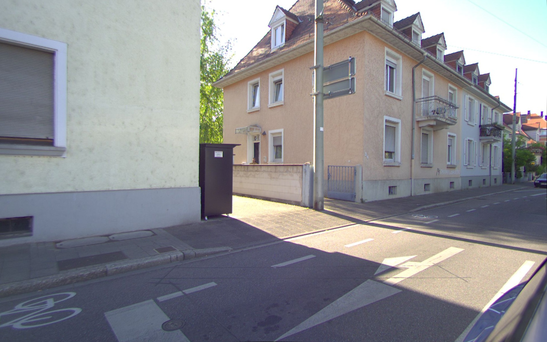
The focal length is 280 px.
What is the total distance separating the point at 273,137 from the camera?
16.9m

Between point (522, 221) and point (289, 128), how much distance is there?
10260mm

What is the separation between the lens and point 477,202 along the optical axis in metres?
13.1

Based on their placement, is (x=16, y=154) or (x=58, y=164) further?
(x=58, y=164)

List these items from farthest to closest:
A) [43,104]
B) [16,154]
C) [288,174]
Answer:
[288,174], [43,104], [16,154]

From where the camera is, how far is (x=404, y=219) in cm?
863

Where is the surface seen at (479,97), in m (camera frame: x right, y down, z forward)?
(16.85, -5.47, 22.72)

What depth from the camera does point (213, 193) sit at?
7.53 meters

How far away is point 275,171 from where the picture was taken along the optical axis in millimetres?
11259

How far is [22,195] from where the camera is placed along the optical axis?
4998 millimetres

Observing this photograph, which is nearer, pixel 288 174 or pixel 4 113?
pixel 4 113

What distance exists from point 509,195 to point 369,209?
12394mm

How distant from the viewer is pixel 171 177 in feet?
22.3

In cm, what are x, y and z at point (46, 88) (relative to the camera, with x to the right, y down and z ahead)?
(-423, -144, 535)

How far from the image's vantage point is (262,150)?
1751cm

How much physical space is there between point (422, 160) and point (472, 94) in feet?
33.6

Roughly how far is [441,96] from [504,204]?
18.8 feet

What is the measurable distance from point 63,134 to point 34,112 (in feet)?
1.94

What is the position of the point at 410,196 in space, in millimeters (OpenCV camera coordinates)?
(7069, 1377, 14175)

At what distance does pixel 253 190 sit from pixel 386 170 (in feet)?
20.8

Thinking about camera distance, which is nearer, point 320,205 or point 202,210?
point 202,210

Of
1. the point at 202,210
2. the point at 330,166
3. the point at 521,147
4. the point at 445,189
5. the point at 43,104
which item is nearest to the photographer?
the point at 43,104

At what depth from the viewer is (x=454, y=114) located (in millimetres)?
18798
